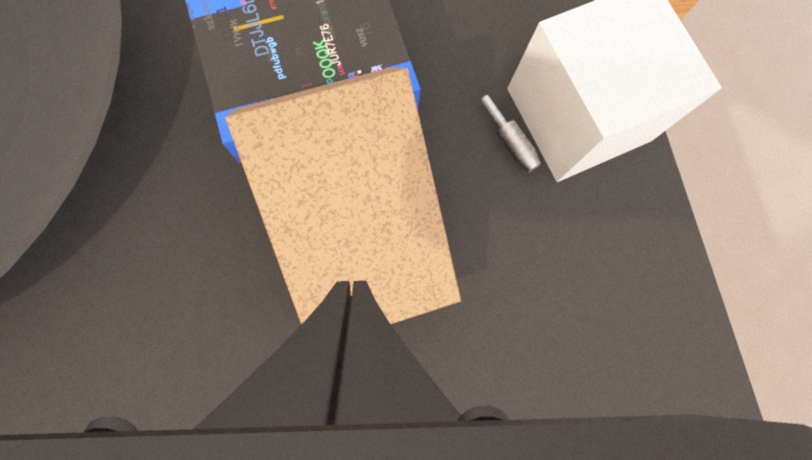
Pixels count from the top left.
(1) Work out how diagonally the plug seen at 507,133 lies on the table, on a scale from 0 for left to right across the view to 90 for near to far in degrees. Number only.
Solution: 58
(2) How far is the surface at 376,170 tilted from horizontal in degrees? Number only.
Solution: 32
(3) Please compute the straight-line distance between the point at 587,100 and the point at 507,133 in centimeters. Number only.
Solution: 4.8
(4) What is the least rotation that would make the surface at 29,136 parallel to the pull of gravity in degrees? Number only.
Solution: 61
